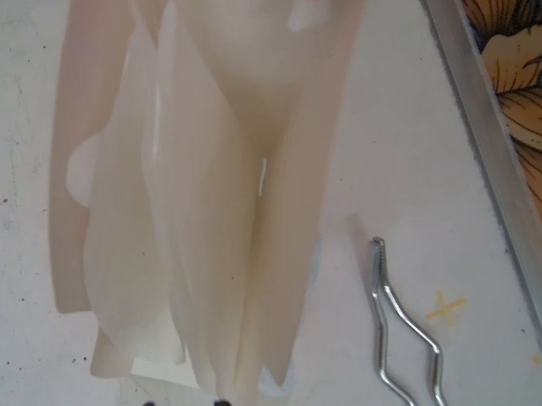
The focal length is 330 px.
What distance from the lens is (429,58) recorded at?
23.8cm

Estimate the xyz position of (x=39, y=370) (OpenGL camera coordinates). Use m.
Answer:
(-0.121, -0.083, -0.142)

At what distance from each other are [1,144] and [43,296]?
0.086 metres

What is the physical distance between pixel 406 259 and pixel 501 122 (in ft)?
0.522

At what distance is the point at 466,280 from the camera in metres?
0.215

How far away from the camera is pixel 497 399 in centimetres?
20.6

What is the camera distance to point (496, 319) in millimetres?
215

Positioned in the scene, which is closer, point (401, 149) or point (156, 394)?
point (156, 394)

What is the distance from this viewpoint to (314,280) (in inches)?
7.55

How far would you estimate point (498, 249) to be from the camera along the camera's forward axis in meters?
0.224

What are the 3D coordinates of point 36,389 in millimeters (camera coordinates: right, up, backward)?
(-122, -92, -140)

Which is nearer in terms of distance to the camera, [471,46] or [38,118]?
[38,118]

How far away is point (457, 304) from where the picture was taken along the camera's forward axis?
211 millimetres

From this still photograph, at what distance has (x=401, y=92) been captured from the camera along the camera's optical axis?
0.752 feet

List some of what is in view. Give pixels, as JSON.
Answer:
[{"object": "coffee filters", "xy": [183, 228]}]

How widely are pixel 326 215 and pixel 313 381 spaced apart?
0.086m

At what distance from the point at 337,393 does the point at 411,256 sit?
83mm

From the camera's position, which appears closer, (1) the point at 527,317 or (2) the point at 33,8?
(2) the point at 33,8
